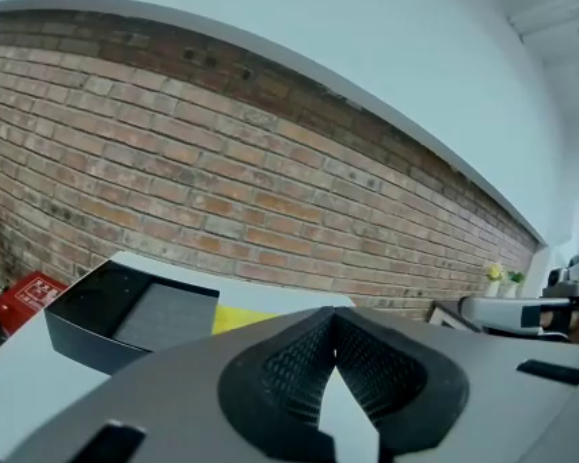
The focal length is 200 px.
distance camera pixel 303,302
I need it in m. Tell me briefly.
The depth of pixel 303,302 is 0.650 m.
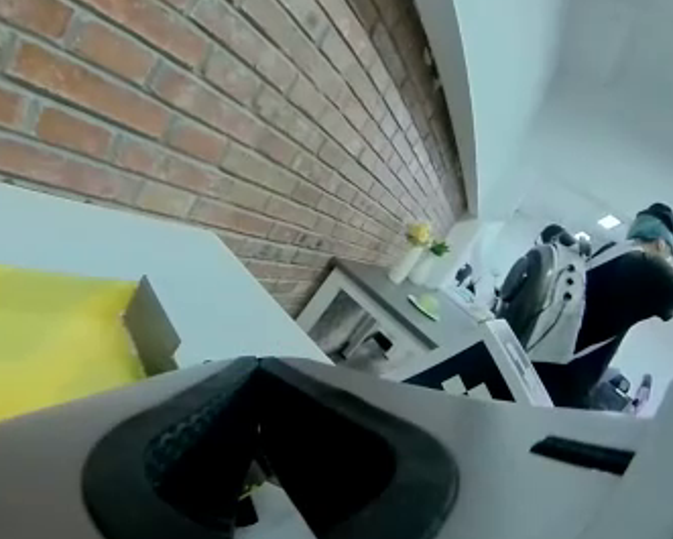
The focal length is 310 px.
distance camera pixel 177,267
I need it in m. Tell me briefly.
The depth of pixel 177,267 is 0.387 m.
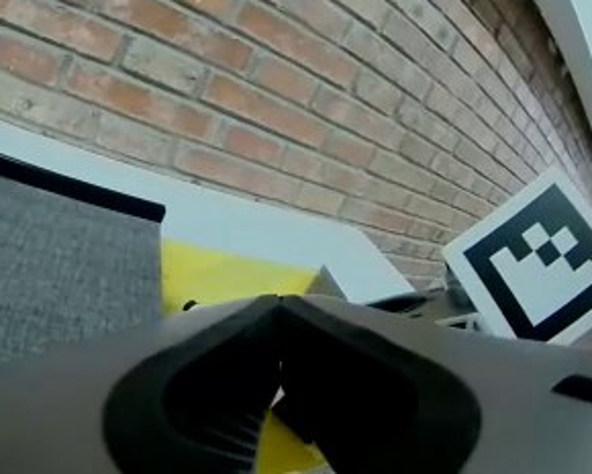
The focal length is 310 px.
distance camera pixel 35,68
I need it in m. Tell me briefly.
The depth of pixel 35,68 is 0.279 m.
